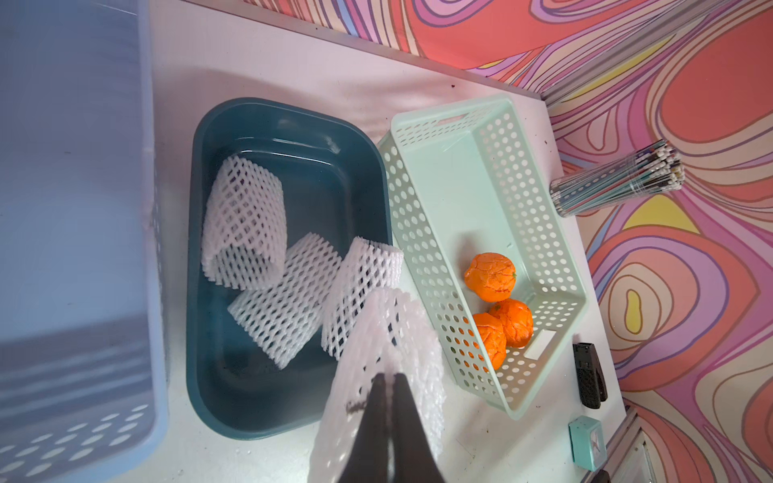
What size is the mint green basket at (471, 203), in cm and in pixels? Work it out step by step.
Physical span ≈ 33.4 cm
Edges: (428, 109), (543, 381)
Span in pixels = √((543 − 428)² + (381 − 109)²) = 295 px
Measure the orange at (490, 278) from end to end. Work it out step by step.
Physical span ≈ 6.1 cm
Edges: (480, 297), (503, 255)
Span in pixels = √((503 − 480)² + (297 − 255)²) = 48 px
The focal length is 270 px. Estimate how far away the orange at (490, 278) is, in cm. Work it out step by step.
Depth = focal length × physical span / span in pixels = 270 × 6.1 / 48 = 34.3 cm
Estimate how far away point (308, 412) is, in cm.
20.6
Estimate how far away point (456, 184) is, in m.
0.430
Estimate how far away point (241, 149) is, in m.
0.261
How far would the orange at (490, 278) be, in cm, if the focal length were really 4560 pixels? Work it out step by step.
Depth = focal length × physical span / span in pixels = 4560 × 6.1 / 48 = 579.5 cm
